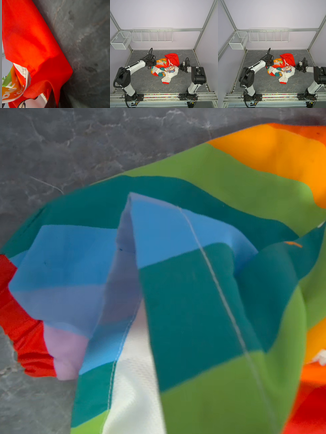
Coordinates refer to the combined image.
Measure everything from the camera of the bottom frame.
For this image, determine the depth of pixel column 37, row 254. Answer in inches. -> 5.8 inches
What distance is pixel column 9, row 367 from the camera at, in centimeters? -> 17.1 centimeters
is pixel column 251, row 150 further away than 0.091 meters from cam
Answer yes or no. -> Yes
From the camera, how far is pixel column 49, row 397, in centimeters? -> 17.4 centimeters
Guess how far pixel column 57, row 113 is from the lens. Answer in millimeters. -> 169 millimeters
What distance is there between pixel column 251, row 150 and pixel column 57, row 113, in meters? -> 0.143 meters
